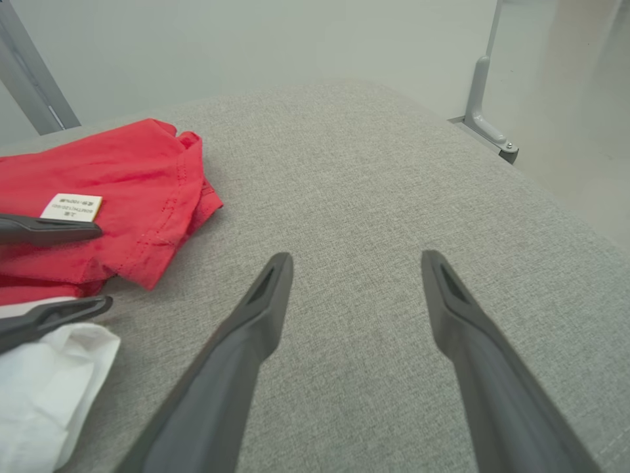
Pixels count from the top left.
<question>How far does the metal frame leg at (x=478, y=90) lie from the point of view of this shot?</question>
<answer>913 mm</answer>
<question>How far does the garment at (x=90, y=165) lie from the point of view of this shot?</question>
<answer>252 mm</answer>
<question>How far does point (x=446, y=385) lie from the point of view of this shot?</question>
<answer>152 mm</answer>
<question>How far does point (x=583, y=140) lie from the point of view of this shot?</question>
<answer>1190 mm</answer>
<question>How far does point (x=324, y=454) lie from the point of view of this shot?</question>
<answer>139 mm</answer>
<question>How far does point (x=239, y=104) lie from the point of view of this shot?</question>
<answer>376 mm</answer>
